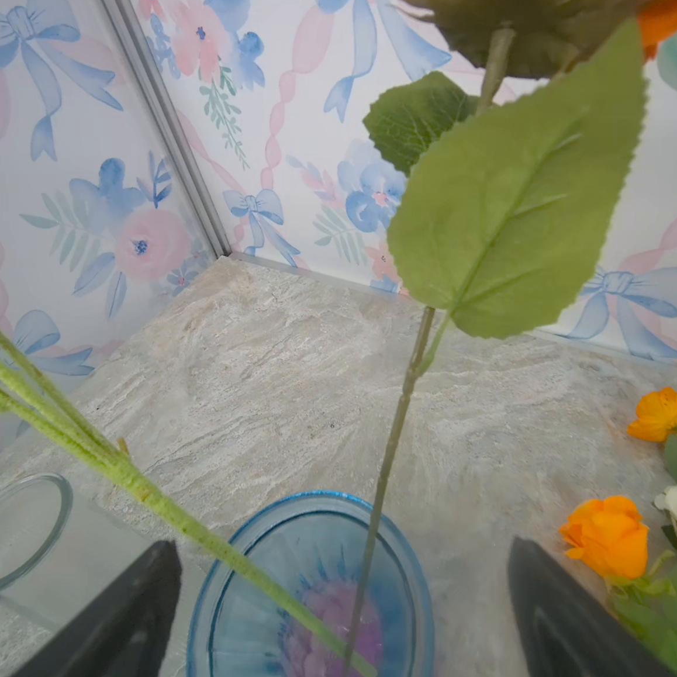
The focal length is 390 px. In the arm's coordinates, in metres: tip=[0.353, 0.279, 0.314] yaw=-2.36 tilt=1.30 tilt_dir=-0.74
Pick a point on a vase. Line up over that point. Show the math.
Vase: at (306, 536)
Going straight down, the gripper lands at: (381, 659)
Offset right in the picture ≈ -0.034 m
Offset up in the picture ≈ 0.047 m
Picture right, in the arm's axes = (cos(yaw), sin(yaw)) = (cos(-2.36), sin(-2.36)) = (-0.710, -0.704)
Picture up, in the arm's axes = (-sin(yaw), cos(yaw)) = (0.704, -0.710)
Move = offset right × picture right + offset up × picture up = -0.034 × (-0.710, -0.704) + 0.047 × (0.704, -0.710) = (0.057, -0.009) m
Goal = tip + move = (0.353, 0.279) + (0.057, -0.009) = (0.410, 0.270) m
Length of the move = √(0.057² + (-0.009)²) = 0.058 m
Lined up to begin with (within 0.02 m)? 0.058 ≥ 0.02, so no
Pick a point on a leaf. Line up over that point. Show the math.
Leaf: at (508, 202)
Going straight down, the gripper lands at: (381, 659)
Offset right in the picture ≈ 0.059 m
Offset up in the picture ≈ 0.079 m
Picture right, in the arm's axes = (cos(yaw), sin(yaw)) = (cos(-2.36), sin(-2.36)) = (-0.710, -0.704)
Picture up, in the arm's axes = (-sin(yaw), cos(yaw)) = (0.704, -0.710)
Move = offset right × picture right + offset up × picture up = 0.059 × (-0.710, -0.704) + 0.079 × (0.704, -0.710) = (0.014, -0.098) m
Goal = tip + move = (0.353, 0.279) + (0.014, -0.098) = (0.367, 0.181) m
Length of the move = √(0.014² + (-0.098)²) = 0.099 m
Lined up to begin with (within 0.02 m)? 0.099 ≥ 0.02, so no
